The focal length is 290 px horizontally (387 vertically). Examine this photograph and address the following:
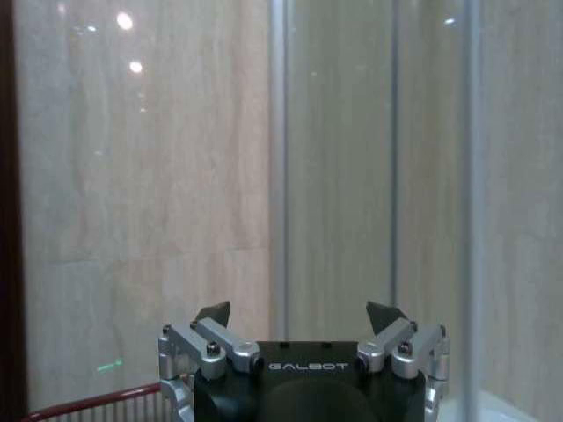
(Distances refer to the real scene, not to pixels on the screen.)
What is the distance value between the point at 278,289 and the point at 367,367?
23.56 inches

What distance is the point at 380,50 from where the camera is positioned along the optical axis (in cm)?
42.7

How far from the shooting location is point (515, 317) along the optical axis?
98.5cm

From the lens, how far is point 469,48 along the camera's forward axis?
13.38 inches

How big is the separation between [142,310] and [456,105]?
644 mm

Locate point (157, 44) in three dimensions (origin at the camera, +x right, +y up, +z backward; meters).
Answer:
(-0.281, 0.283, -0.626)

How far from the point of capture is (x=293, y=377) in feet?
0.393

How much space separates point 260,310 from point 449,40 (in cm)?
57.9

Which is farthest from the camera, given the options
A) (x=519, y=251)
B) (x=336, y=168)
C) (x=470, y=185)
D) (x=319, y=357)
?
(x=519, y=251)

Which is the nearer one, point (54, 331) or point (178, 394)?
point (178, 394)

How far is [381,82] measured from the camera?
42.5 cm

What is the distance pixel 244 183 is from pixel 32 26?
0.465 metres

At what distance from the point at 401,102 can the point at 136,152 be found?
529 mm

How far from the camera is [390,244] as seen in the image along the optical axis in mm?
409

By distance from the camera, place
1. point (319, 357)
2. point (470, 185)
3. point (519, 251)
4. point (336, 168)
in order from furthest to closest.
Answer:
point (519, 251)
point (336, 168)
point (470, 185)
point (319, 357)

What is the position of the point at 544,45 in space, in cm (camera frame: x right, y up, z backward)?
(84.2, 41.6, -93.1)

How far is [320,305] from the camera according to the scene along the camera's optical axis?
58.6 centimetres

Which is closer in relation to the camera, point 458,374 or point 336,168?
point 458,374

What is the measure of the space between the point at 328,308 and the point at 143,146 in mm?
468

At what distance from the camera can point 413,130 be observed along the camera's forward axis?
1.256 ft

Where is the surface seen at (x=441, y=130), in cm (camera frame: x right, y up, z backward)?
(19.8, 8.1, -36.1)

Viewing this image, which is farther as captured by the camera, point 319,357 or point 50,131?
point 50,131

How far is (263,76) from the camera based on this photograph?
0.724 m
